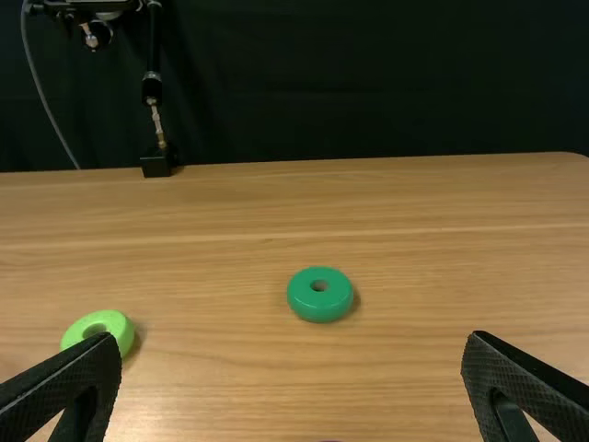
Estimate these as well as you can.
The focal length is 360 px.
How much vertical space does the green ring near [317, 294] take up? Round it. Around 2 cm
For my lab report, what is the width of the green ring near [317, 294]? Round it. Around 6 cm
